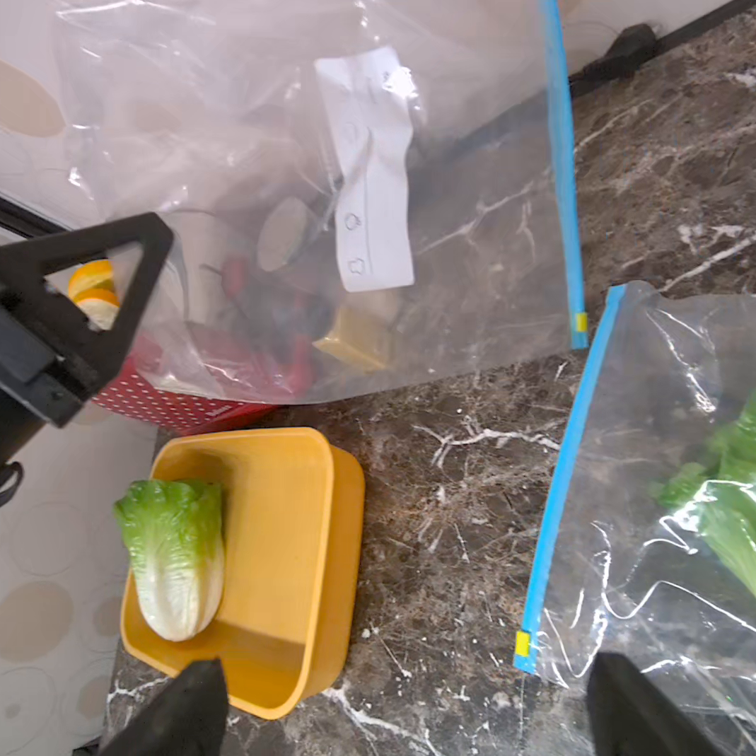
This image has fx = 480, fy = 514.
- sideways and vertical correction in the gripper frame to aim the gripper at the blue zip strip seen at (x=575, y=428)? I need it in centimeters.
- 11.9 cm right, 7.4 cm down
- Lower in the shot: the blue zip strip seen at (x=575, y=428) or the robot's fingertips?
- the robot's fingertips
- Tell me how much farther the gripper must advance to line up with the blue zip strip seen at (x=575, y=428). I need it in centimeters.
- 23.9 cm
